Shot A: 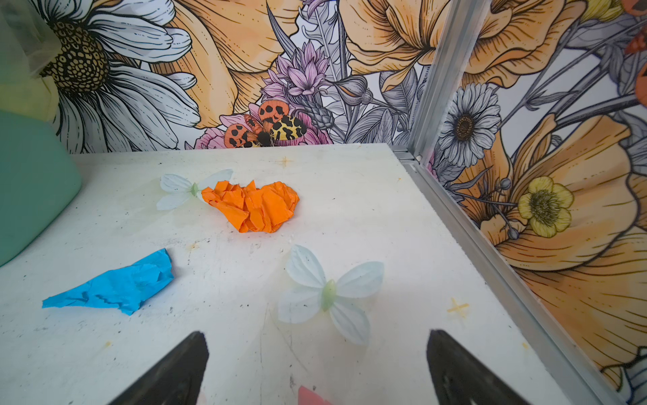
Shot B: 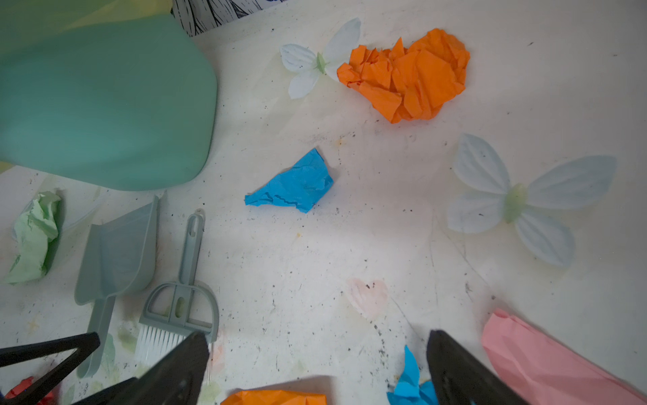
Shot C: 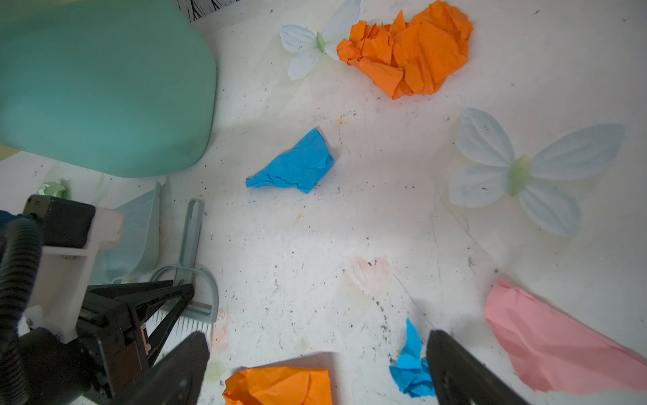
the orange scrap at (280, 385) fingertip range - 142 mm
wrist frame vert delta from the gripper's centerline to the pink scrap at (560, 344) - down by 52 mm
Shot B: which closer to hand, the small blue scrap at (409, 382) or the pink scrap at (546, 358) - the small blue scrap
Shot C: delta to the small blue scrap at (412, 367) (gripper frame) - right by 70 mm, down by 77 mm, forward by 37 mm
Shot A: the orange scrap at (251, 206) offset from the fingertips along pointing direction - 199 mm
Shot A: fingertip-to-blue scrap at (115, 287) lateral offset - left by 186 mm
